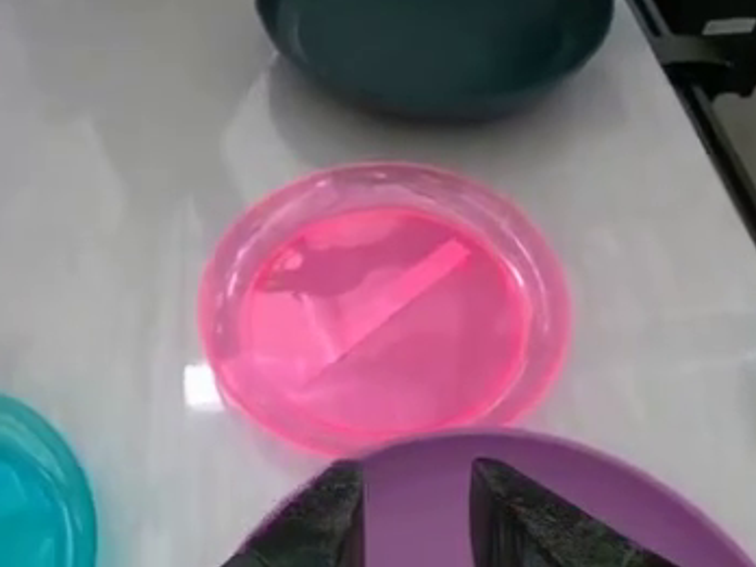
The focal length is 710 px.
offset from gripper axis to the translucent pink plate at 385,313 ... 0.002 m to the right, 0.024 m down
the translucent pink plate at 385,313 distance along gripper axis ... 0.206 m
